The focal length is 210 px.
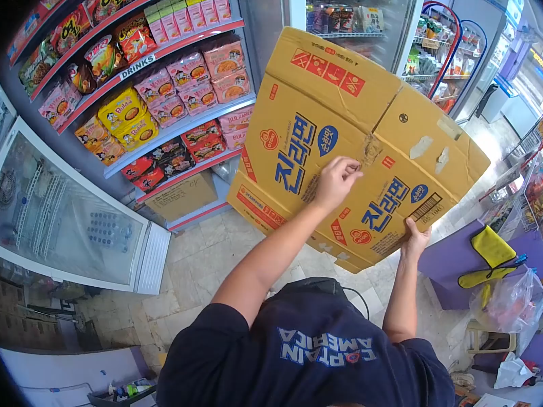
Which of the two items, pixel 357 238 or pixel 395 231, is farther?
pixel 357 238

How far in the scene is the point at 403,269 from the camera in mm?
438

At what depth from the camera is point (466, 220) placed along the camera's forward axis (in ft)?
5.07

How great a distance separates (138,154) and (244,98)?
1.946 ft

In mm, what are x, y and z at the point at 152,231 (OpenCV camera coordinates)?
(-890, 202, 1373)

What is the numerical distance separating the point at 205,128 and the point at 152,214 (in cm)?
113.7

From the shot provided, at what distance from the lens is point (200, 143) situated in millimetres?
1052

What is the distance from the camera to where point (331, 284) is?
0.58 m

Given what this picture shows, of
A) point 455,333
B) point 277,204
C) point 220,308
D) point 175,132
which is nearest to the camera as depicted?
point 220,308

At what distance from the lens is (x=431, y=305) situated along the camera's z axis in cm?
116.4

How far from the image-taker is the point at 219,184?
1.61 metres

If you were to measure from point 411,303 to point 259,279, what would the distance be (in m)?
0.37

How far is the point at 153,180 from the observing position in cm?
108.7

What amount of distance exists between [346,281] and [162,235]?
1412 millimetres

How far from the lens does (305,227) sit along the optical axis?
416mm

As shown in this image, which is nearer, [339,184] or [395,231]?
[339,184]

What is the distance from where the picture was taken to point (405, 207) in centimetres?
44.1

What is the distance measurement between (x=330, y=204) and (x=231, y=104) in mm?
749

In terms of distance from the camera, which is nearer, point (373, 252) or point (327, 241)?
point (373, 252)

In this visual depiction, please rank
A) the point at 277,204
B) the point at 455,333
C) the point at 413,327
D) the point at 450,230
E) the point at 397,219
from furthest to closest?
the point at 450,230, the point at 455,333, the point at 277,204, the point at 397,219, the point at 413,327

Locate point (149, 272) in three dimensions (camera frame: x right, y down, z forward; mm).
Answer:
(-916, 500, 1297)

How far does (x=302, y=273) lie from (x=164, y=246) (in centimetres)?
108.9

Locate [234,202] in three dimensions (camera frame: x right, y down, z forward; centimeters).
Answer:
(-14.0, -0.5, 77.5)
